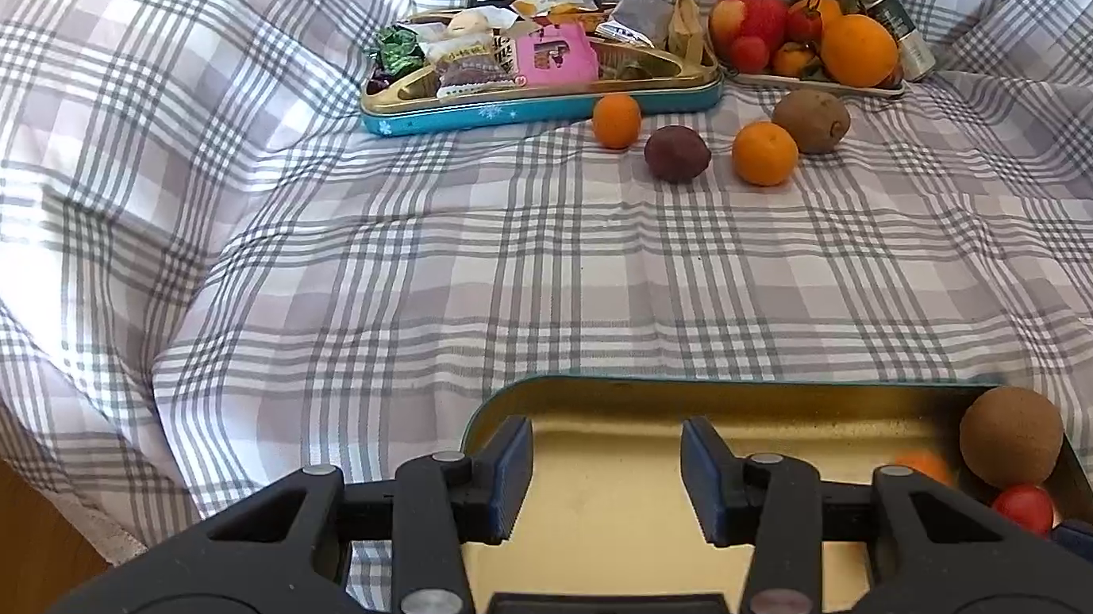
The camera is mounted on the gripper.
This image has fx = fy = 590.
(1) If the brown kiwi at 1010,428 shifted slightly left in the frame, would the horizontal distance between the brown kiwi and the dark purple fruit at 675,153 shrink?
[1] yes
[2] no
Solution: 1
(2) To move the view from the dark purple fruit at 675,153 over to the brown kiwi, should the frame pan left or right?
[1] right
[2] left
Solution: 1
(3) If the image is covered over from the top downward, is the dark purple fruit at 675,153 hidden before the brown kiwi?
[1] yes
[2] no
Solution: 1
